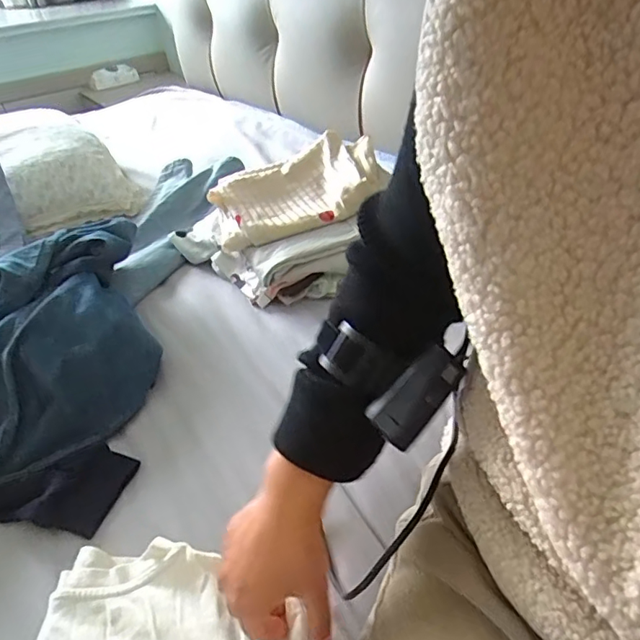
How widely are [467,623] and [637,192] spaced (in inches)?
10.64

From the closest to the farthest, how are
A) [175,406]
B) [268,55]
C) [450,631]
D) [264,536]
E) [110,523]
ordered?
[450,631] → [264,536] → [110,523] → [175,406] → [268,55]

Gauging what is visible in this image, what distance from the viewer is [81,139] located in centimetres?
112.4

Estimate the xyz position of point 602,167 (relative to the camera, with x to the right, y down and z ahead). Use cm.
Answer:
(9.3, -5.0, 17.6)

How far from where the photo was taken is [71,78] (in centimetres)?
203.0

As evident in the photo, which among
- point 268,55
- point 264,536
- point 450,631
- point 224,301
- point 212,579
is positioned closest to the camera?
point 450,631

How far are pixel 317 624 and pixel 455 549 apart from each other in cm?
12.0

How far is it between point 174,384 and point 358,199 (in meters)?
0.372

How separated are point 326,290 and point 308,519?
0.454m

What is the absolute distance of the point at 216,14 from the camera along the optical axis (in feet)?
4.246

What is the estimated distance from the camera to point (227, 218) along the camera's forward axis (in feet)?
2.732

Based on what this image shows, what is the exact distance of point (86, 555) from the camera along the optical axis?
469 mm

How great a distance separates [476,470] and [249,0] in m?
1.303

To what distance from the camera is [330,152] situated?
842 millimetres

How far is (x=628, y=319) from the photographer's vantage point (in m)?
0.173

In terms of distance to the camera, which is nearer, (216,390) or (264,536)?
(264,536)

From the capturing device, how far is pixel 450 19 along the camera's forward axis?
0.183 m

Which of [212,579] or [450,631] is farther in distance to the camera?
[212,579]

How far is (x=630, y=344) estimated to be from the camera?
17.2 centimetres

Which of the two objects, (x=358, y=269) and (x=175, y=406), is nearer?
(x=358, y=269)

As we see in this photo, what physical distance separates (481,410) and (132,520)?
384 mm

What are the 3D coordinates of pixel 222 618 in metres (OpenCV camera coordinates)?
(-0.078, 0.239, 0.427)

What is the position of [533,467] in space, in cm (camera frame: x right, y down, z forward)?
(7.7, 5.3, 19.1)
